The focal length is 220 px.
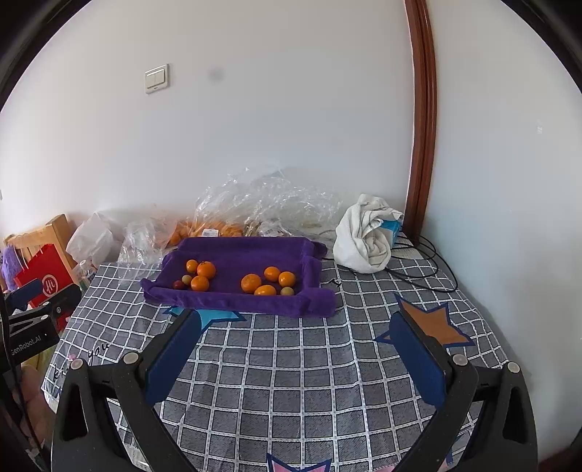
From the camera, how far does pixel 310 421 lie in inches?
9.04

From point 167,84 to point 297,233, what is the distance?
1.992ft

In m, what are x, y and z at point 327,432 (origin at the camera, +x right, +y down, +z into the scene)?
(0.041, 0.240, 0.214)

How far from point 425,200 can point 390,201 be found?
0.402 feet

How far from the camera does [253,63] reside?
0.455 meters

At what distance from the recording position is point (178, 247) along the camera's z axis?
1.744 feet

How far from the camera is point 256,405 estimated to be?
25.0 cm

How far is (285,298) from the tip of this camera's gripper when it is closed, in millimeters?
265

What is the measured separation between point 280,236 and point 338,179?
0.254 metres

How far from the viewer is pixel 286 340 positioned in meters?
0.349

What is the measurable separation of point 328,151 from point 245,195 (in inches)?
10.75

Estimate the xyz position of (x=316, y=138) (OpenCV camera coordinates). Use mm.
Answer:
(59, -311, 584)

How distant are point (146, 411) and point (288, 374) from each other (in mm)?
294

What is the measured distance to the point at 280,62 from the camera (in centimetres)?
46.0

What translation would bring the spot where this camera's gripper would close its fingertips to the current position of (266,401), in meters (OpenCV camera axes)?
(-0.041, 0.177, 0.125)

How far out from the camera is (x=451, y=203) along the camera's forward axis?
0.504 meters

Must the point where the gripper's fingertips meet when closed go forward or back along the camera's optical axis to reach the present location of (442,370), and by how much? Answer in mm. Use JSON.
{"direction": "back", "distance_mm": 72}

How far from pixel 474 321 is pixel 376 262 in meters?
0.264

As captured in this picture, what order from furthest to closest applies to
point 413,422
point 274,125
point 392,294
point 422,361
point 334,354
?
point 274,125
point 392,294
point 334,354
point 413,422
point 422,361

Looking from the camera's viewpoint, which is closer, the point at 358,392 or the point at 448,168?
the point at 358,392

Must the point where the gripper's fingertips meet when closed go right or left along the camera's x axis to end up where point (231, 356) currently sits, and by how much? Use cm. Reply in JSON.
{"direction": "left", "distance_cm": 10.3}

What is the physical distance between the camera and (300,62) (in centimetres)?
46.1

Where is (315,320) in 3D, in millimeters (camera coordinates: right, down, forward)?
(35, 130, 384)

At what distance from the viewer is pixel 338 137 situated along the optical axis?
583mm

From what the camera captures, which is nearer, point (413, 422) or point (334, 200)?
point (413, 422)

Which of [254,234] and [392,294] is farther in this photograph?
[254,234]

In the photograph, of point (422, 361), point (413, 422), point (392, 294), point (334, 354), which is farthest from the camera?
point (392, 294)
